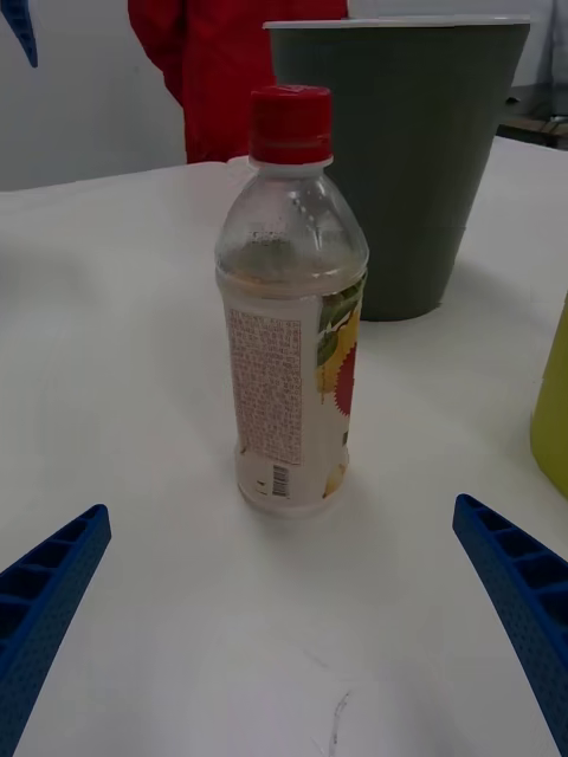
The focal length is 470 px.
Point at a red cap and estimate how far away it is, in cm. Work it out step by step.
Position in the image: (290, 124)
Edges: (251, 124), (330, 124)
Size in the image = 330 - 251 = 79 px
Actual size: about 2.9 cm
Depth = focal length * actual size / size in the image = 470 * 2.9 / 79 = 17.3 cm
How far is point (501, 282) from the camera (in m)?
0.50
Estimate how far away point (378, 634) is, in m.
0.21
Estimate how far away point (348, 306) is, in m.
0.20
